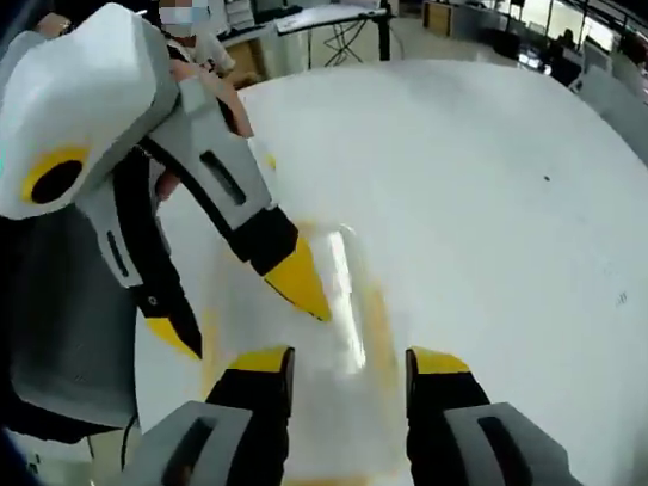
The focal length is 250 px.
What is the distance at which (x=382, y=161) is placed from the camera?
31.0 centimetres

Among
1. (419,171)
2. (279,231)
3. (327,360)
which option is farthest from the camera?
(419,171)

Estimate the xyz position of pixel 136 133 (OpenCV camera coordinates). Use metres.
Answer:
(-0.069, -0.039, 0.067)

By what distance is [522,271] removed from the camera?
20.1 centimetres

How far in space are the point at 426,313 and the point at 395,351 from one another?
0.044 metres

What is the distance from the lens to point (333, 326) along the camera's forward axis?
0.211m

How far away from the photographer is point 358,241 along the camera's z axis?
0.827 ft

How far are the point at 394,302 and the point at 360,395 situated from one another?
0.087 meters

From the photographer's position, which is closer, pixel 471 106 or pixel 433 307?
pixel 433 307

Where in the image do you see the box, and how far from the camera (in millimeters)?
[333,354], 199 millimeters

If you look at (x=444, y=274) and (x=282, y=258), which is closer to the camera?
(x=282, y=258)

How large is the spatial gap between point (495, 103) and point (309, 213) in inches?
18.05

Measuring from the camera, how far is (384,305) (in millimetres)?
214

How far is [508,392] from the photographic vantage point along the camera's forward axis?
0.480 feet

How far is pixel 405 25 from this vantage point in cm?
337.2

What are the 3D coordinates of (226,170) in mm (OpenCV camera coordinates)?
(-38, -28, 90)

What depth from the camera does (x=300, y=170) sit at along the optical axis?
0.324 metres

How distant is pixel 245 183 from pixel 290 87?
0.516m
